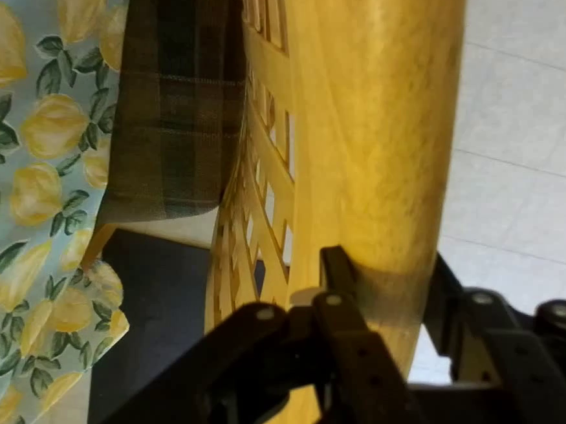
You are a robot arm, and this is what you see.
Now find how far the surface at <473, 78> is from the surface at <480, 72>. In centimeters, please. roughly 1.9 centimeters
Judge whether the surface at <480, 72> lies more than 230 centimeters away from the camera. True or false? false
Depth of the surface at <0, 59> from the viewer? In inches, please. roughly 17.1 inches
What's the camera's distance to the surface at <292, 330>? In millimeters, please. roughly 121 millimeters
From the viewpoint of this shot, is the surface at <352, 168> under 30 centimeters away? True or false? true
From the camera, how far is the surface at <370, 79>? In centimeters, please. roughly 13.0 centimeters
